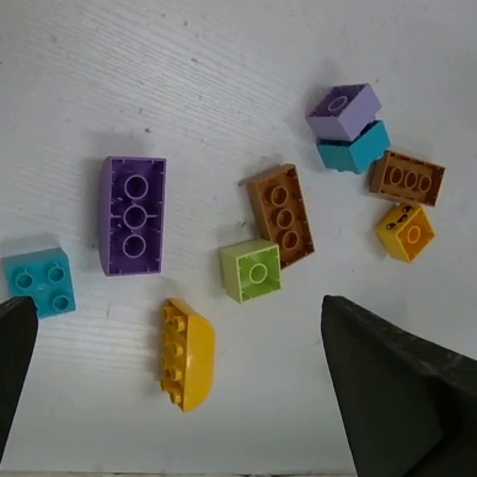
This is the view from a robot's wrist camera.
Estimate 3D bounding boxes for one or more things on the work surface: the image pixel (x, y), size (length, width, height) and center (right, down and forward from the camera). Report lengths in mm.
1. purple toy brick: [132, 191]; [62, 35, 23]; [-61, -13, 262] mm
2. yellow toy brick: [188, 338]; [63, 25, 30]; [-34, 70, 295] mm
3. purple toy brick: [344, 112]; [36, 23, 30]; [64, -80, 318] mm
4. lime green toy brick: [251, 269]; [35, 35, 22]; [5, 18, 311] mm
5. blue toy brick: [357, 156]; [34, 23, 31]; [75, -61, 329] mm

